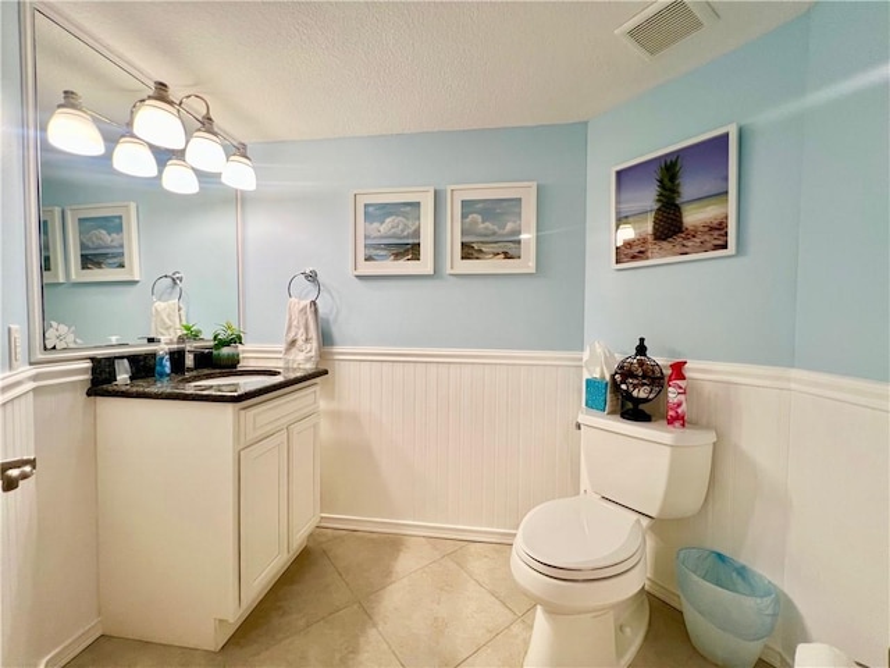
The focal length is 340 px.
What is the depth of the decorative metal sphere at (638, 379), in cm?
141.6
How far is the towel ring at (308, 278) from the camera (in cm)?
198.6
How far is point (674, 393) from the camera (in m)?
1.338
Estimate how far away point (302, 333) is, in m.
1.897
